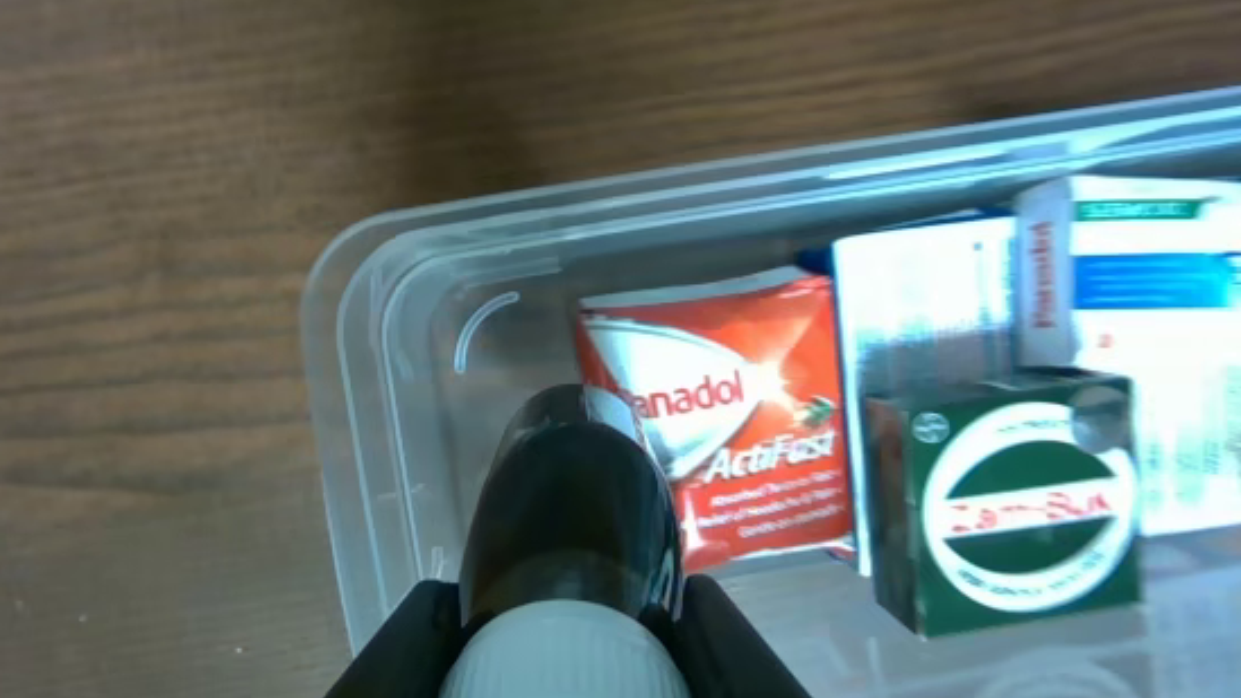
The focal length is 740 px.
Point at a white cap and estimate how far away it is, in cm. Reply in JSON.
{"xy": [563, 692], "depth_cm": 6.7}
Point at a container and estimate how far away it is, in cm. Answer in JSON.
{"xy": [446, 281], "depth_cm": 23.5}
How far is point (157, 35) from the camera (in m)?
0.226
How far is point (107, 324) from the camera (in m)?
0.231
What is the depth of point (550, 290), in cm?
23.6
